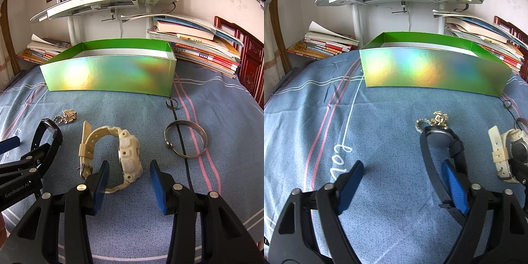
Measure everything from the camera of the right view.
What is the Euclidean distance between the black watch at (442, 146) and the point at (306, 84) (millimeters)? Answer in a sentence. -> That's roughly 335 millimeters.
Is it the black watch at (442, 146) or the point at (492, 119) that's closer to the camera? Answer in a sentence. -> It's the black watch at (442, 146).
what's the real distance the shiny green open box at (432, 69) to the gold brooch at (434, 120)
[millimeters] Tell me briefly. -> 87 millimeters
